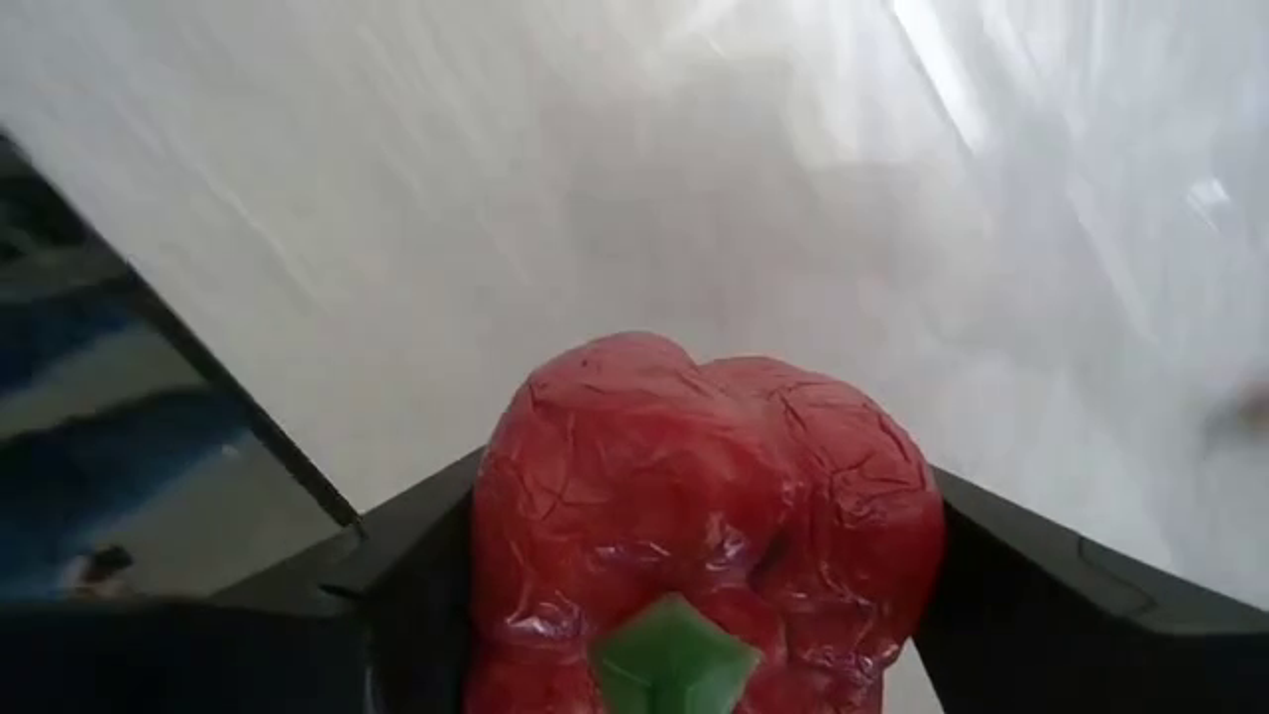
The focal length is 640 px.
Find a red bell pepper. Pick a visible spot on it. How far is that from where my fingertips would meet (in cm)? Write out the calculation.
Where the fingertips would meet: pixel (698, 469), depth ≈ 10.9 cm
Red bell pepper: pixel (692, 518), depth ≈ 7.2 cm
Forward = object depth − fingertip depth = 7.2 − 10.9 = -3.7 cm
Right of the fingertips ≈ -0.4 cm
Down from the fingertips ≈ -0.1 cm
Total distance = √(forward² + right² + down²) = √((-3.7)² + (-0.4)² + (-0.1)²) = 3.7 cm
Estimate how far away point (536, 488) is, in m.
0.08
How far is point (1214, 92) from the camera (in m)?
0.17
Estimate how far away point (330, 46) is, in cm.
19.3
